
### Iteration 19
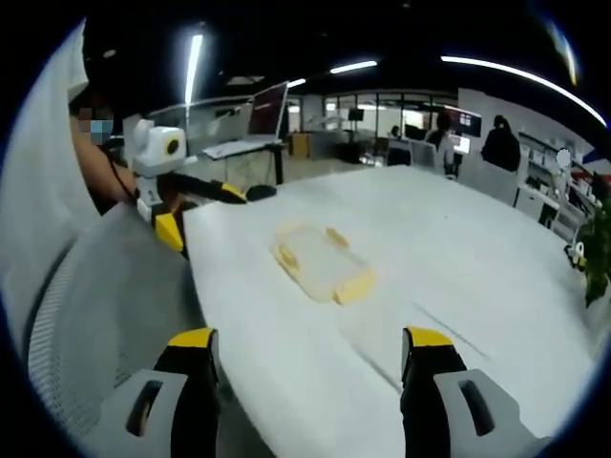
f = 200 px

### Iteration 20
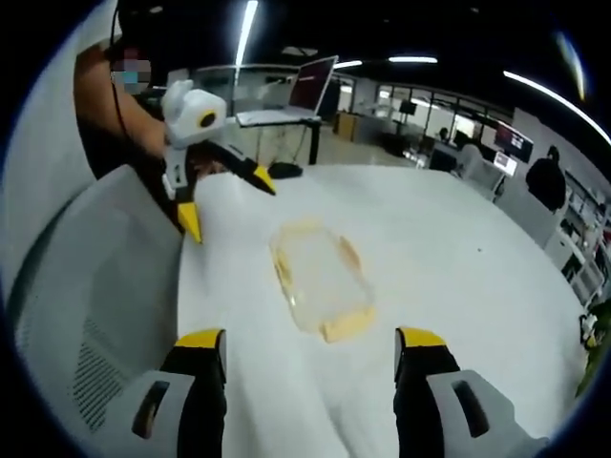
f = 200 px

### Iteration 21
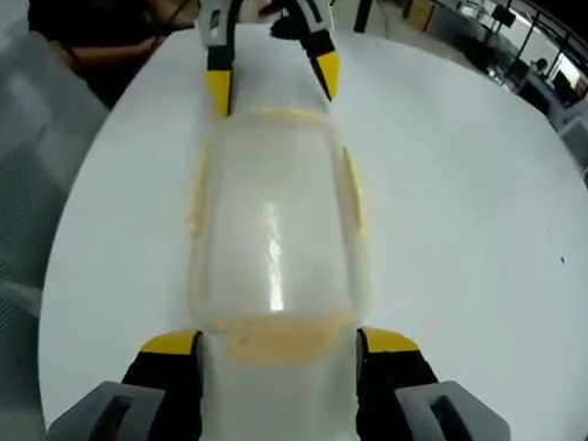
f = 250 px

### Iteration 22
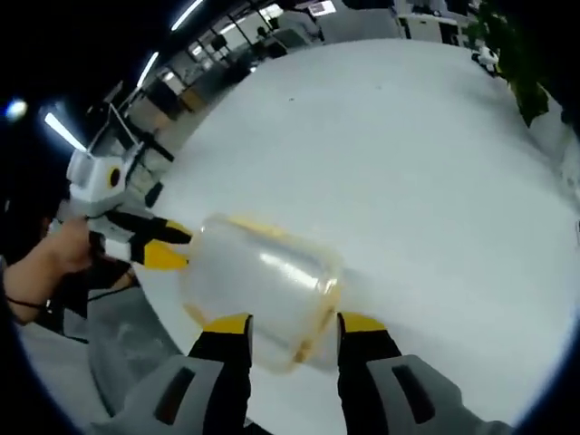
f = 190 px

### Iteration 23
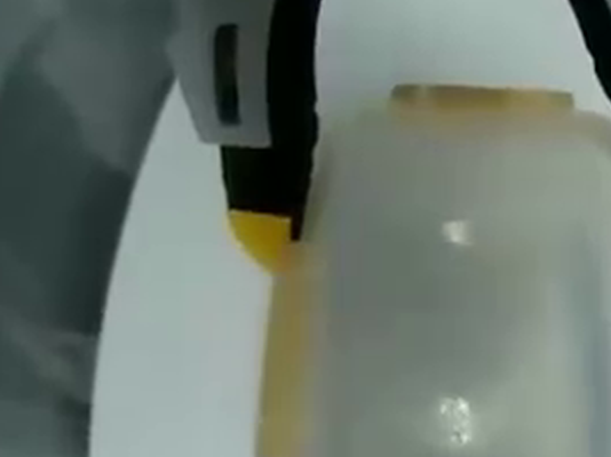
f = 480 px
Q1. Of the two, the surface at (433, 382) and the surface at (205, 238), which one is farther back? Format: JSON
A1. {"answer": "surface at (205, 238)"}

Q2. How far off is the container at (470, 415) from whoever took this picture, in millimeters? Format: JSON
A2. {"answer_mm": 151}

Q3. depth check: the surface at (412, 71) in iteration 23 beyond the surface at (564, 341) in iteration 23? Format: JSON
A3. {"answer": true}

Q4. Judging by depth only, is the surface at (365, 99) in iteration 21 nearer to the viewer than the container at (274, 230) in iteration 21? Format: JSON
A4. {"answer": false}

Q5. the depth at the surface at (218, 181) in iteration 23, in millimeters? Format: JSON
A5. {"answer_mm": 258}

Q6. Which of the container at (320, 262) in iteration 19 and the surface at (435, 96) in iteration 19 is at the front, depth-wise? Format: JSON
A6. {"answer": "container at (320, 262) in iteration 19"}

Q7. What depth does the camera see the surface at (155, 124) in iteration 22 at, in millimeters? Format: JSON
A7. {"answer_mm": 3668}

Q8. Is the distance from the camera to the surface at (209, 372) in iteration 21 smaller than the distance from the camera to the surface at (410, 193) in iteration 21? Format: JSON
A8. {"answer": true}

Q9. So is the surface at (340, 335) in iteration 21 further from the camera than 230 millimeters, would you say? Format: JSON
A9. {"answer": false}

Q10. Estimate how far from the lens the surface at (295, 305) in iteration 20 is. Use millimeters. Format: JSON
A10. {"answer_mm": 233}

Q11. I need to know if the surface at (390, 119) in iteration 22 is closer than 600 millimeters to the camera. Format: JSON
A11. {"answer": true}

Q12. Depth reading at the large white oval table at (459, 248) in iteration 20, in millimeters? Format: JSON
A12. {"answer_mm": 353}

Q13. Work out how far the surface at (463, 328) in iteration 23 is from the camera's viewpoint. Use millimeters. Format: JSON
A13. {"answer_mm": 162}

